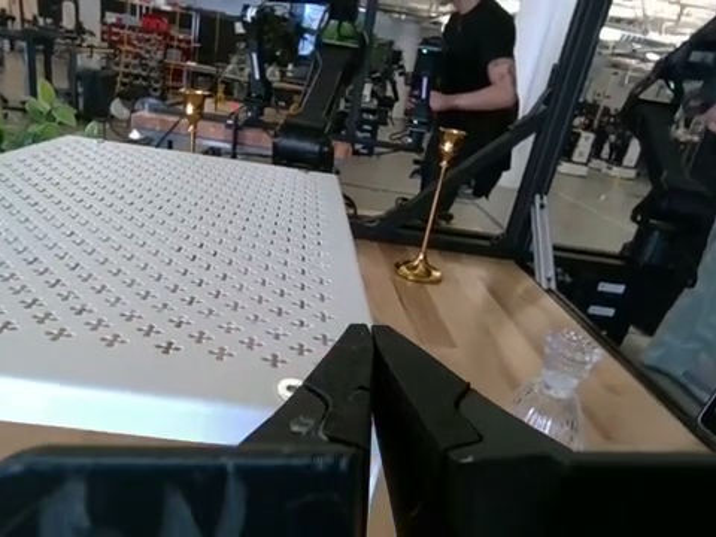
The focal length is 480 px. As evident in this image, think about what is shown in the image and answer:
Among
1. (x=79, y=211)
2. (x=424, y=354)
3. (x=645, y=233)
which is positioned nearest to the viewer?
(x=424, y=354)

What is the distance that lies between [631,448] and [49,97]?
0.624 meters

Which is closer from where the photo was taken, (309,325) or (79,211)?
(309,325)

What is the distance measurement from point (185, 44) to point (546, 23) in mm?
2171

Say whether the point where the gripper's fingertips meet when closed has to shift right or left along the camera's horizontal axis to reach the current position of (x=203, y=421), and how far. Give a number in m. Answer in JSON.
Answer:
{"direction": "left", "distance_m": 0.042}

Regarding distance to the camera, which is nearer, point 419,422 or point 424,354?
point 419,422

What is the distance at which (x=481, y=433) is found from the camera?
0.062m

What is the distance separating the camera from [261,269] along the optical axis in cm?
18.7

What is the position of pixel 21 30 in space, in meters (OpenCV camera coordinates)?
(-2.145, -1.518, 2.925)

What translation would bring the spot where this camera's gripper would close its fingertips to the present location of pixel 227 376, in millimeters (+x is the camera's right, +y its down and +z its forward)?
(-37, 8, 16)

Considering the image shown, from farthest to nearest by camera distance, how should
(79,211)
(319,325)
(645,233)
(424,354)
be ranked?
(645,233)
(79,211)
(319,325)
(424,354)

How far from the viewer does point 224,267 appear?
7.10 inches

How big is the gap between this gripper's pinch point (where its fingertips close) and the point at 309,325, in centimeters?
5.1

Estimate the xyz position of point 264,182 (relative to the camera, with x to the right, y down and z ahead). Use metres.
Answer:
(-0.057, -0.052, 0.293)

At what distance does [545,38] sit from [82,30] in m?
2.860

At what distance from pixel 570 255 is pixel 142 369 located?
2.491 feet

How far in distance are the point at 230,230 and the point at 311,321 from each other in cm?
7.6

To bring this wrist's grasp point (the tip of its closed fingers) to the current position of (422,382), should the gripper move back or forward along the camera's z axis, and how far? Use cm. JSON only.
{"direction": "back", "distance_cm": 3.2}

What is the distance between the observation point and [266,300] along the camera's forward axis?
0.541 ft

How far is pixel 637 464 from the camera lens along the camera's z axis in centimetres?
3.6

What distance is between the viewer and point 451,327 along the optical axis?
52.7 centimetres

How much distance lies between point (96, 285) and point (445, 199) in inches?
24.17

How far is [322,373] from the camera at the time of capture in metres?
0.080

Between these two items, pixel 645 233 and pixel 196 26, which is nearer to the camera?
pixel 645 233

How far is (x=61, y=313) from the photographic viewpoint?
129 millimetres

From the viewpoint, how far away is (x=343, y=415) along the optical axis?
67mm

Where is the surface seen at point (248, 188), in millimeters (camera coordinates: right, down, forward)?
(-63, -46, 274)
